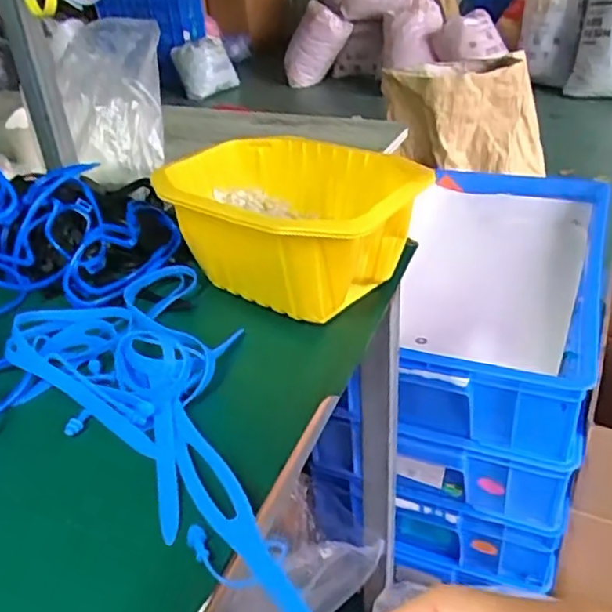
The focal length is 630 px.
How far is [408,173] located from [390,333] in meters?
0.23

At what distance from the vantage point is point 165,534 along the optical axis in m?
0.39

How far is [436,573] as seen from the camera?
103.8 cm

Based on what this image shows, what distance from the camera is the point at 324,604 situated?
0.95m

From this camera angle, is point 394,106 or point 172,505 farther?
point 394,106

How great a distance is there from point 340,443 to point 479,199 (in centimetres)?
60.0

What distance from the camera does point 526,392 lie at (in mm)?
784

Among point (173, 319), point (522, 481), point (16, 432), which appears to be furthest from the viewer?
point (522, 481)

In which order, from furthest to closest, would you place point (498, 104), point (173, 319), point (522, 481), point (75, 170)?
1. point (498, 104)
2. point (522, 481)
3. point (75, 170)
4. point (173, 319)

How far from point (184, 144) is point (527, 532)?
96.3 cm

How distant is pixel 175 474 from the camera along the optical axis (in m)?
0.43

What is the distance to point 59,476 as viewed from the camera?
44.2 centimetres

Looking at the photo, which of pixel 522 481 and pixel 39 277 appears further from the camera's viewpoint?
pixel 522 481

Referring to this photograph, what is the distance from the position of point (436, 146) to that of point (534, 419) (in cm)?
94.1

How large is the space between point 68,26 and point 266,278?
0.50m

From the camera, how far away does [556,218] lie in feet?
3.83

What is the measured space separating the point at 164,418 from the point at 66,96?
0.54 m

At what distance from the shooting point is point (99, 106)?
2.719 feet

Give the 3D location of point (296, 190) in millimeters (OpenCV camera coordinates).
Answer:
(-10, -127, 688)

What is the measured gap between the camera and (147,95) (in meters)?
0.87

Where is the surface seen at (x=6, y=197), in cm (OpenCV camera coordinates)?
(-31.9, -11.6, 67.0)

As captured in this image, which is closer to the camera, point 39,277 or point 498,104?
point 39,277

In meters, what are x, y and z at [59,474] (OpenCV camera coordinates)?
(-0.172, 0.117, 0.442)
